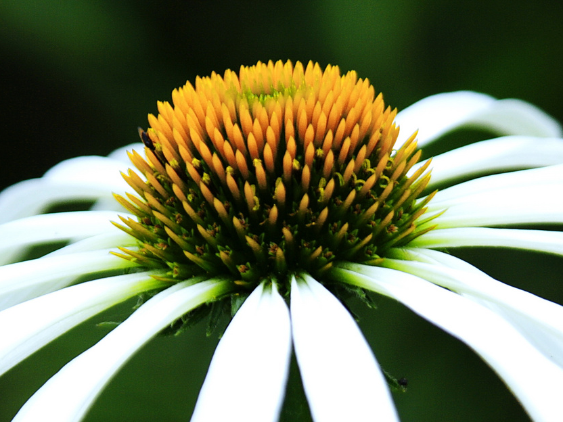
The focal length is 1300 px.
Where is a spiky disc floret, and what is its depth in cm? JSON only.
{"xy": [271, 175], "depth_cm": 14.1}
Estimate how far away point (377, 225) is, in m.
0.138
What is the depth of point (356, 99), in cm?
14.9
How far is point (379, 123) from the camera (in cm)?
15.0
